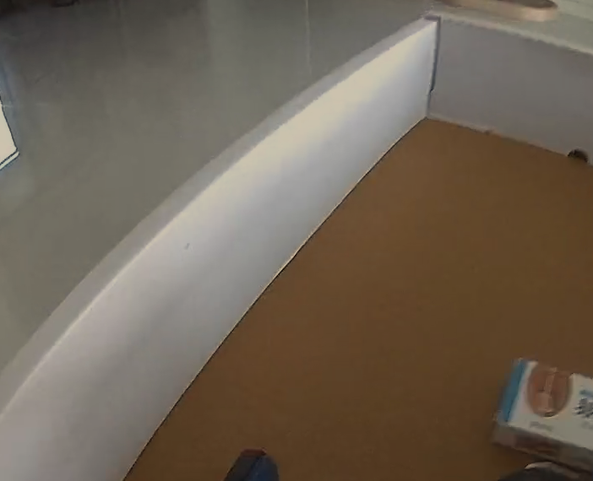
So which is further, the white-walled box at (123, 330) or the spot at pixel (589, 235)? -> The spot at pixel (589, 235) is the more distant one.
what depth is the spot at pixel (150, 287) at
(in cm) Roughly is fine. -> It's about 24 cm away.
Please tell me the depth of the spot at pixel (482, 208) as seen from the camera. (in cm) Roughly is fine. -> Somewhere near 37 cm.
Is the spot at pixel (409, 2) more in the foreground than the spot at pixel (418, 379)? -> no
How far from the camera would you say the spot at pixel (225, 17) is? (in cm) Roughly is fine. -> It's 270 cm away.
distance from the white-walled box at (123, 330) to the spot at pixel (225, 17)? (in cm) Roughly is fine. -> Around 280 cm.
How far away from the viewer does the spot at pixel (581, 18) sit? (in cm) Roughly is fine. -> Its depth is about 237 cm.
